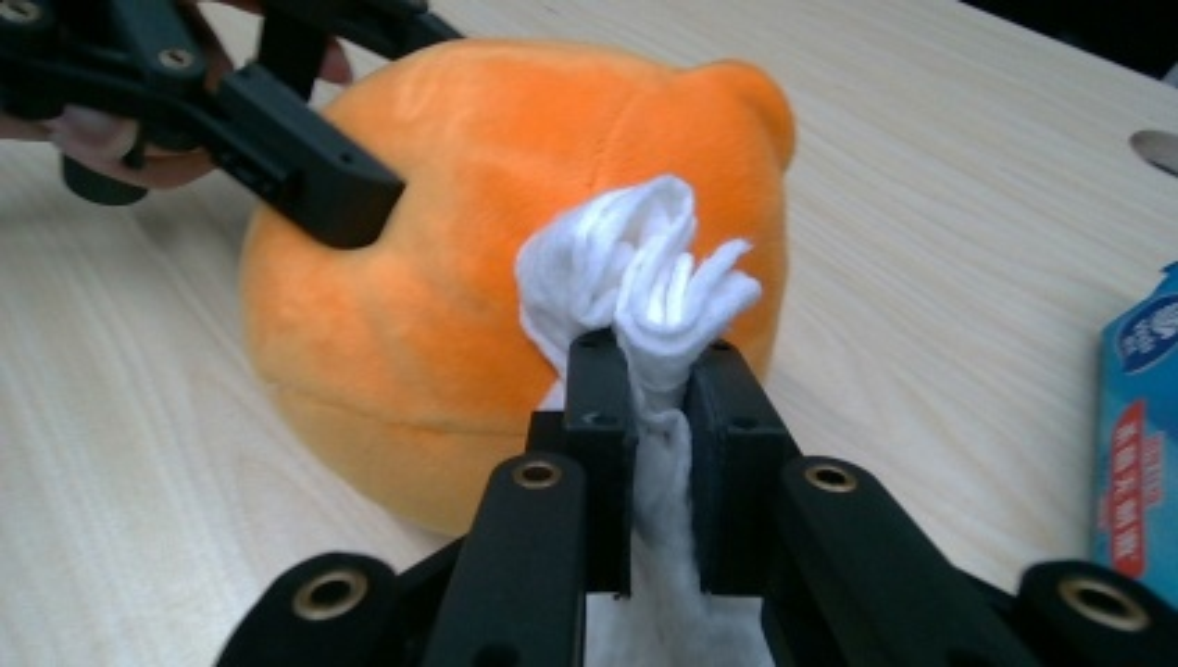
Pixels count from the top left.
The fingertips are 0.08 m off the table.
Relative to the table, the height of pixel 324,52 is 0.08 m.
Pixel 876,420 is 0.00 m above the table.
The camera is 0.18 m above the table.
